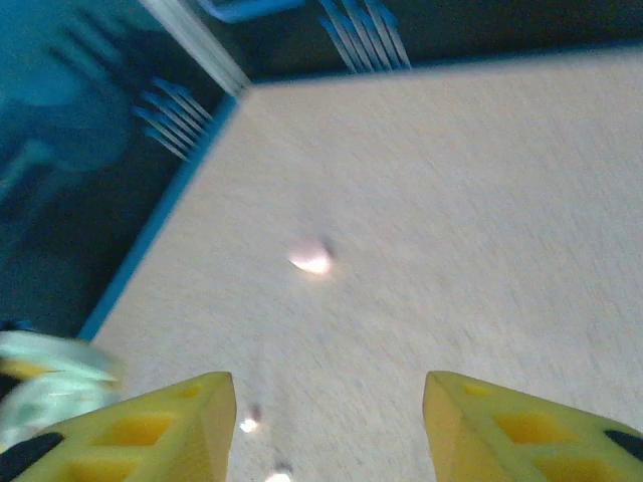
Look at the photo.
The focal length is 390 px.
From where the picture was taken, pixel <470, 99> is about 20.6 inches away.
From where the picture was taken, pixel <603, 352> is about 12.6 inches away.
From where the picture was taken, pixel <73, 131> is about 27.4 inches away.
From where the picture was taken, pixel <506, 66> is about 20.4 inches away.
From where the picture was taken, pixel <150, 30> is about 29.7 inches away.
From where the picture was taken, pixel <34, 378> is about 8.2 inches away.
